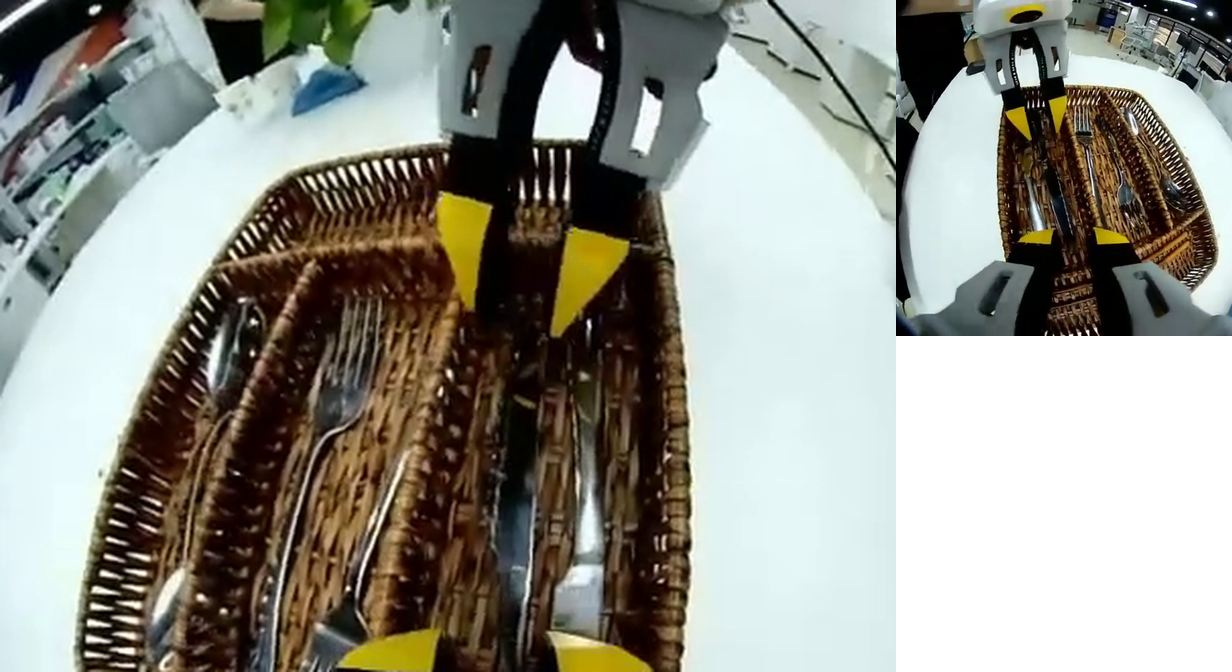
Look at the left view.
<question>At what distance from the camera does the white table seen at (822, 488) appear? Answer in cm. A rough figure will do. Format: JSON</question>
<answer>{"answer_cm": 12}</answer>
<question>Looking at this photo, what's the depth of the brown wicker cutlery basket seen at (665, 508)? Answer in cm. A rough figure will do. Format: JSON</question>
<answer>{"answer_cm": 10}</answer>
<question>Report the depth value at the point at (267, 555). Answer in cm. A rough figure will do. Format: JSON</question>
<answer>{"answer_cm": 16}</answer>
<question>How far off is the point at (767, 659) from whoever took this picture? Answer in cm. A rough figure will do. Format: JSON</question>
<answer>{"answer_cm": 9}</answer>
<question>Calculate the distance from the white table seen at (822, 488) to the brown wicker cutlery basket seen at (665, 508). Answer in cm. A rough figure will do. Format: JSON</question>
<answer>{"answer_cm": 10}</answer>
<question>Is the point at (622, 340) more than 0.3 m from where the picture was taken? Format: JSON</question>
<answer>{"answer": false}</answer>
